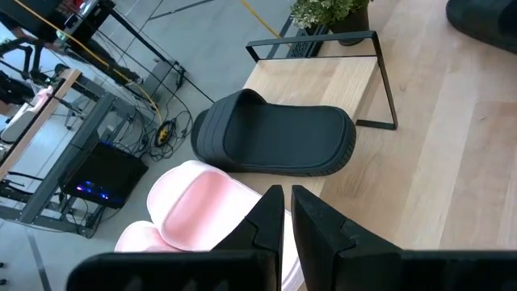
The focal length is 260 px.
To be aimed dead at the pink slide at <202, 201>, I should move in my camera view down.
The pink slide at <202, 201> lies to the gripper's left.
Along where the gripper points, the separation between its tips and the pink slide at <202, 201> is 15.5 centimeters.
